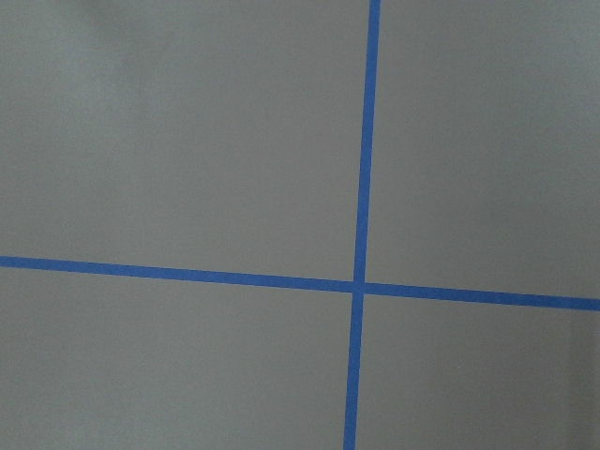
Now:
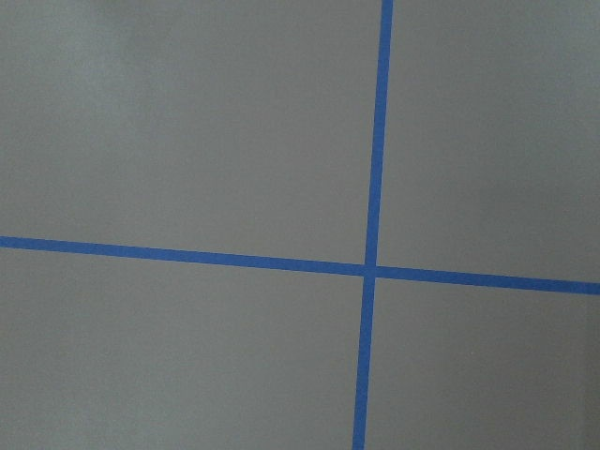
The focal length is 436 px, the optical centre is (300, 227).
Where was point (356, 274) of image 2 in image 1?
[345, 290]
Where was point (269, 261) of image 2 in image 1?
[260, 278]
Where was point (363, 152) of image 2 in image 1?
[351, 171]
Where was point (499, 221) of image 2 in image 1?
[484, 238]
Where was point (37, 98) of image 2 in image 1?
[34, 121]
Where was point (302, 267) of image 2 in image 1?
[292, 284]
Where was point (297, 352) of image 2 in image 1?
[288, 367]
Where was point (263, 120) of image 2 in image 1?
[254, 141]
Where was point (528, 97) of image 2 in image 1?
[511, 116]
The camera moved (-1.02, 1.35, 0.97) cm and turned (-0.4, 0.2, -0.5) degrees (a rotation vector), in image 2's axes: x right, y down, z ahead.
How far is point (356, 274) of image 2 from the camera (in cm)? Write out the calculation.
In image 1: (345, 290)
Lens distortion: small
Corrected for the turn = (345, 290) rotated by (0.4, -0.2, 0.5) degrees = (343, 287)
Shift in x = 343 - 356 = -13 px
Pixels from centre = 343 - 300 = 43 px
Depth = (focal length * move right - pixels from centre * move ahead) / shift = (436 * (-1.02) - 43 * 0.97) / (-13) = (-444.72 - 41.71) / (-13) = -486.43 / (-13) = 37.4 cm
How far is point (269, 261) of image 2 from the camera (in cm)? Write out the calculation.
In image 1: (260, 278)
Lens distortion: small
Corrected for the turn = (260, 278) rotated by (0.4, -0.2, 0.5) degrees = (258, 275)
Shift in y = 275 - 261 = 14 px
Pixels from centre = 275 - 227 = 48 px
Depth = (focal length * move down - pixels from centre * move ahead) / shift = (436 * 1.35 - 48 * 0.97) / 14 = (588.6 - 46.56) / 14 = 542.04 / 14 = 38.7 cm
